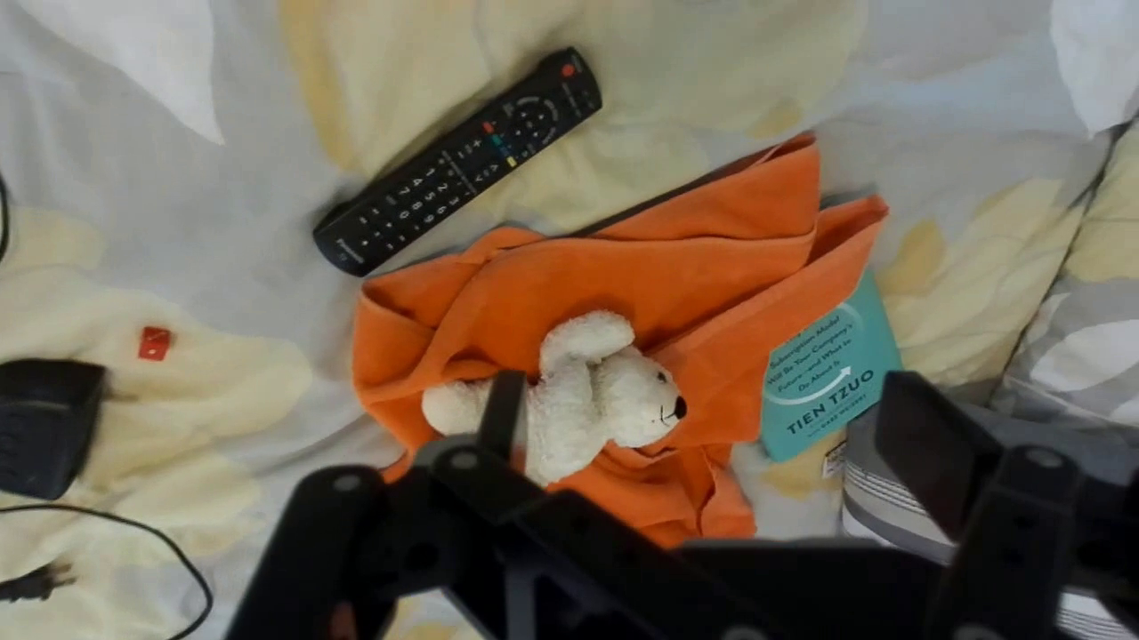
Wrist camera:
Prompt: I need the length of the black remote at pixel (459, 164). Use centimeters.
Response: 21.8 cm

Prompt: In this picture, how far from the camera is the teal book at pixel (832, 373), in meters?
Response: 0.630 m

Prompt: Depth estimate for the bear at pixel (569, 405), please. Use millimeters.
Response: 455 mm

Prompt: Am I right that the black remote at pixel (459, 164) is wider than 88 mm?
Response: No

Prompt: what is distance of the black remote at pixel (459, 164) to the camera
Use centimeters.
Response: 44.0 cm

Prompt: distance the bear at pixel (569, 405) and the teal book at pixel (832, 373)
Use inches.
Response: 12.1 in

